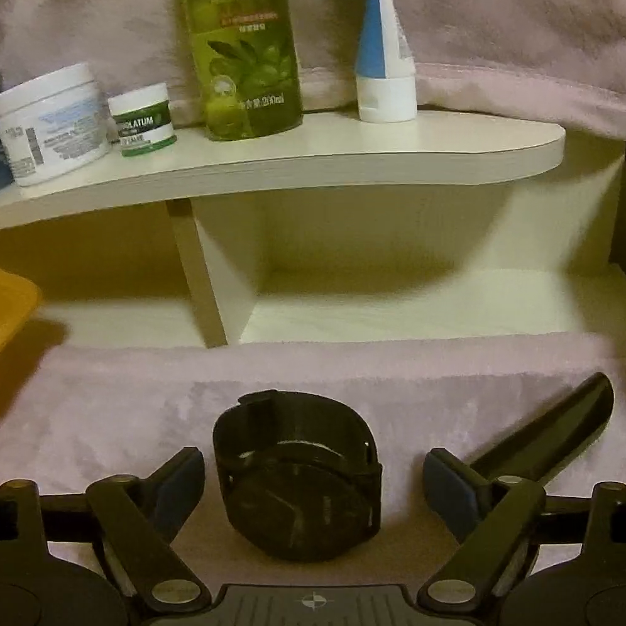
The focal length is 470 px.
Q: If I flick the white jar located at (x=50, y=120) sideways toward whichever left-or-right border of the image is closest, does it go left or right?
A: left
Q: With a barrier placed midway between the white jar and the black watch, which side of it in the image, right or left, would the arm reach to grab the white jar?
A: left
